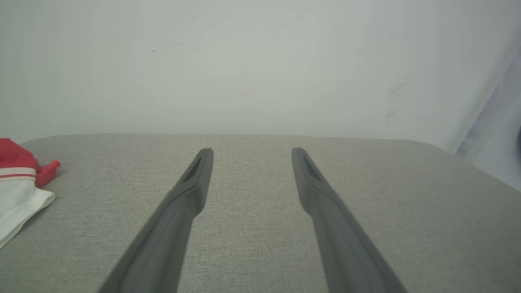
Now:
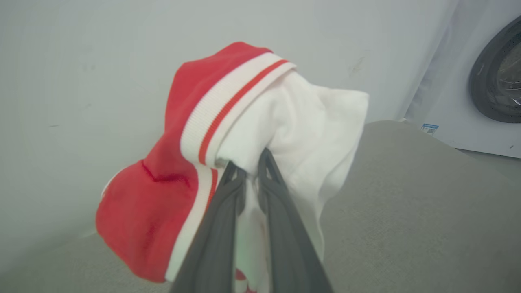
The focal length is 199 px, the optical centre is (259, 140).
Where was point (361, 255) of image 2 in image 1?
[361, 192]
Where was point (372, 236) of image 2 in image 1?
[376, 186]
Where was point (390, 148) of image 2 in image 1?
[416, 150]
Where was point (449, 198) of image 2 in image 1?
[469, 192]
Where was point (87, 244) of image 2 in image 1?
[140, 133]
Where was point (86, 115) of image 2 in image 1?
[173, 55]
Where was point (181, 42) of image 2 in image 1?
[253, 22]
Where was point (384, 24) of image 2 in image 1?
[428, 55]
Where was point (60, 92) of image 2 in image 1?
[164, 33]
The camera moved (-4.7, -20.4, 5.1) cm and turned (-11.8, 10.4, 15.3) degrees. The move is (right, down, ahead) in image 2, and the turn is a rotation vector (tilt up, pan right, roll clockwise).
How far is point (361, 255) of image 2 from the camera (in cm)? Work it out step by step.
Same point in image 1: (361, 192)
Lens distortion: small
Corrected for the turn = (361, 192) rotated by (11.8, -10.4, -15.3) degrees = (322, 127)
Disparity in y = 127 − 255 = -128 px
Pixels from centre = 127 − 140 = -13 px
Depth = (focal length × move down − pixels from centre × move ahead) ÷ disparity = (199 × (-20.4) − (-13) × 5.1) ÷ (-128) = (-4059.6 − (-66.3)) ÷ (-128) = -3993.3 ÷ (-128) = 31.2 cm
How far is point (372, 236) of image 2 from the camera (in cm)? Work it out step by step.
Same point in image 1: (376, 186)
Lens distortion: small
Corrected for the turn = (376, 186) rotated by (11.8, -10.4, -15.3) degrees = (333, 118)
Disparity in y = 118 − 236 = -118 px
Pixels from centre = 118 − 140 = -22 px
Depth = (focal length × move down − pixels from centre × move ahead) ÷ disparity = (199 × (-20.4) − (-22) × 5.1) ÷ (-118) = (-4059.6 − (-112.2)) ÷ (-118) = -3947.4 ÷ (-118) = 33.5 cm
